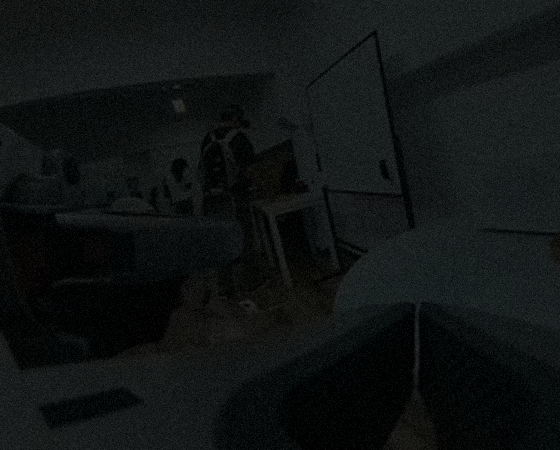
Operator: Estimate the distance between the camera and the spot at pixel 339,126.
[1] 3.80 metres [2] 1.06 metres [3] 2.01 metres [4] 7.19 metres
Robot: [3]
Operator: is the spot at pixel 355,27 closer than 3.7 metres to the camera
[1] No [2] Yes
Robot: [2]
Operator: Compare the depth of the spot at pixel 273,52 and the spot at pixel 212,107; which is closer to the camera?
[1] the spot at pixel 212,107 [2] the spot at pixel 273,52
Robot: [2]
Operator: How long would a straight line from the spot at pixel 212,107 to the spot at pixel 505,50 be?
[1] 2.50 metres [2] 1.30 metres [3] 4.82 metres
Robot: [3]
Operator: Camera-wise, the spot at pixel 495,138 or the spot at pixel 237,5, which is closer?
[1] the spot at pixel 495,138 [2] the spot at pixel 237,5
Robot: [1]
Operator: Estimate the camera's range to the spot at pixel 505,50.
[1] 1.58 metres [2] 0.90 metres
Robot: [2]
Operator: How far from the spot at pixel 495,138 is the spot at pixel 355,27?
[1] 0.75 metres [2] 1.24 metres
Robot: [2]
